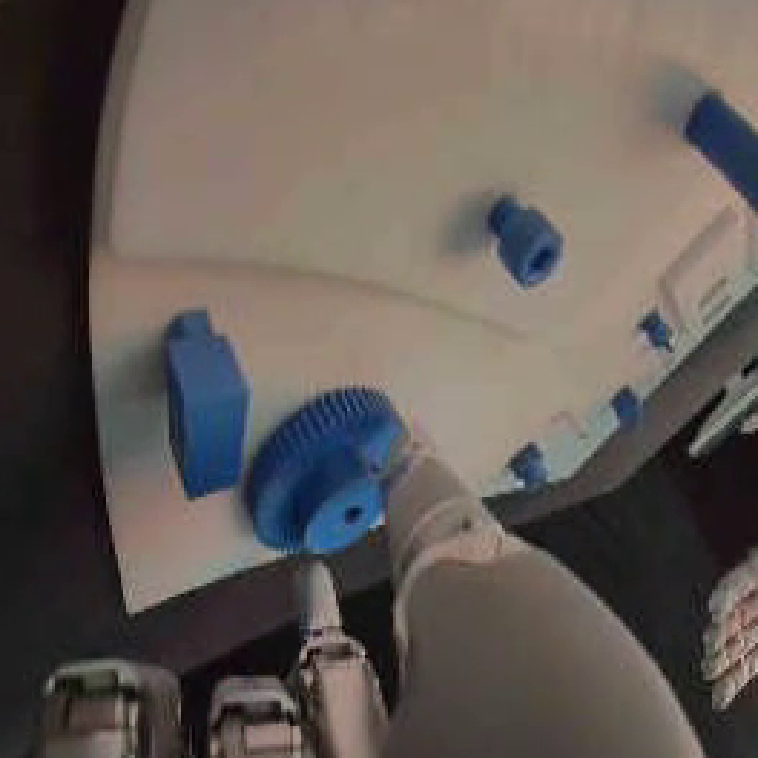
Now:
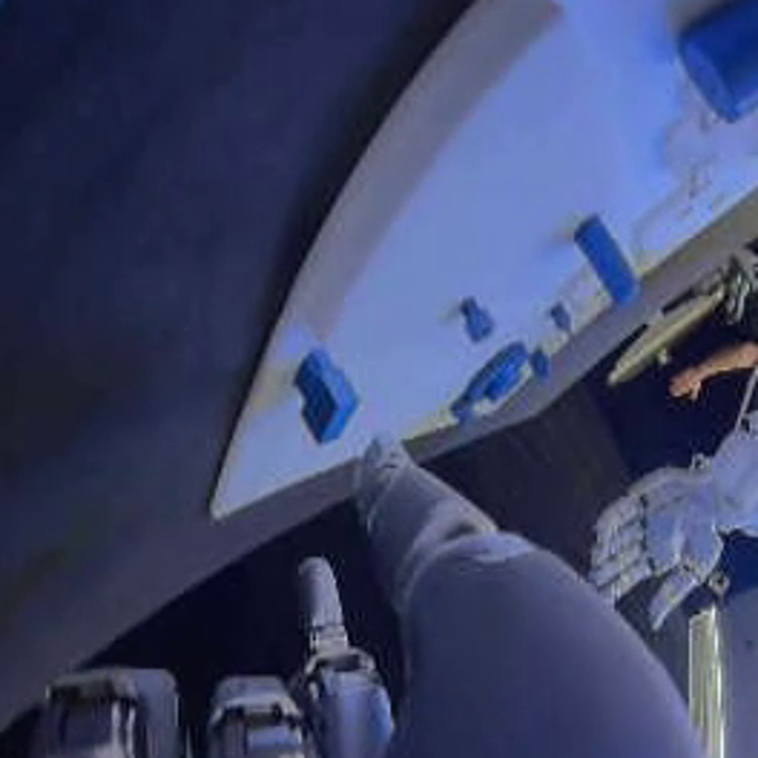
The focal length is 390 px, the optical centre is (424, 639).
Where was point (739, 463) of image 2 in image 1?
out of view
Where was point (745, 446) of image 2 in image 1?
out of view
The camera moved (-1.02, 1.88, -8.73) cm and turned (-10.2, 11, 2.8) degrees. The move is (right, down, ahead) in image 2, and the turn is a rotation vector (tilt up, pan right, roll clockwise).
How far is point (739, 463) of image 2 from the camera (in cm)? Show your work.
Same point in image 1: out of view, so can't triangulate
Depth: about 30.8 cm
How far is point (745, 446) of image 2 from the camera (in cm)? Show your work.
Same point in image 1: out of view, so can't triangulate
Depth: about 30.5 cm
